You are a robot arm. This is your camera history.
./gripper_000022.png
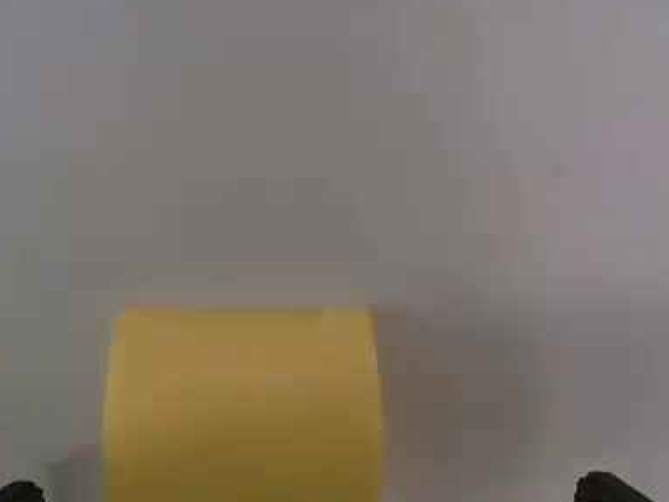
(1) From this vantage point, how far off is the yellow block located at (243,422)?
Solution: 7.7 centimetres.
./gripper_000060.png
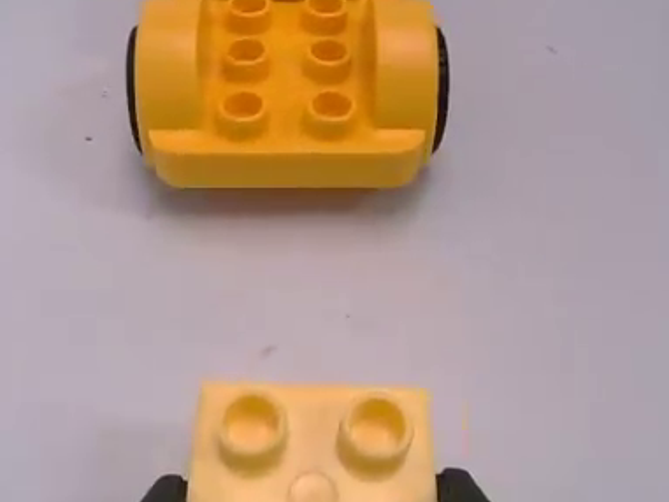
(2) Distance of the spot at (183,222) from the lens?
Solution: 13.8 centimetres.
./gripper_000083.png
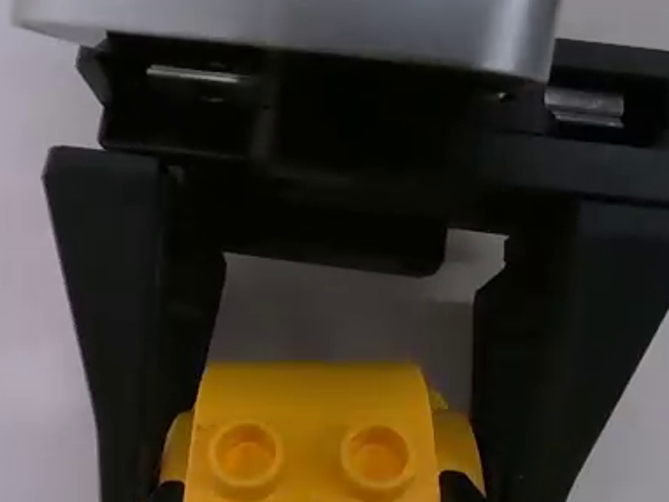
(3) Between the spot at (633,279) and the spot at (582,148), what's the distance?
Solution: 2.1 centimetres.
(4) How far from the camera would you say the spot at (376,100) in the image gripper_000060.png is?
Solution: 12.7 centimetres.
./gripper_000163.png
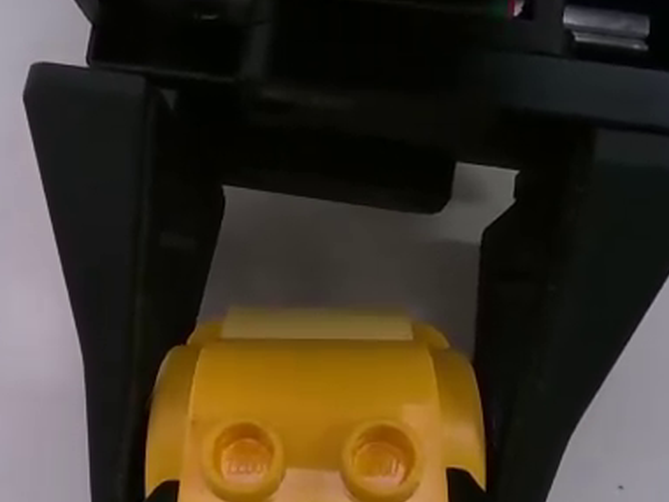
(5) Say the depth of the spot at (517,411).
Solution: 10.2 centimetres.
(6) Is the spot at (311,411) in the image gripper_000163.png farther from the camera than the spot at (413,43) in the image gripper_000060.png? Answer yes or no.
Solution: No.
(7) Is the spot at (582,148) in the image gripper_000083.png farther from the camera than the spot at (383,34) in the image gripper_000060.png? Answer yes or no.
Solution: No.
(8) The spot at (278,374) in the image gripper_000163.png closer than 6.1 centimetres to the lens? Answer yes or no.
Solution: No.
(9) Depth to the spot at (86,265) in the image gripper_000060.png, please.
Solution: 13.0 centimetres.
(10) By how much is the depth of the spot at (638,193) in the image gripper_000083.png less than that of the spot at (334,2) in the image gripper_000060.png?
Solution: 4.2 centimetres.
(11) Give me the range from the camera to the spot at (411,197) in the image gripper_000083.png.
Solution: 11.0 centimetres.
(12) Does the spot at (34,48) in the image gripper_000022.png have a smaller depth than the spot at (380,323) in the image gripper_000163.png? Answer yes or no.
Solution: Yes.
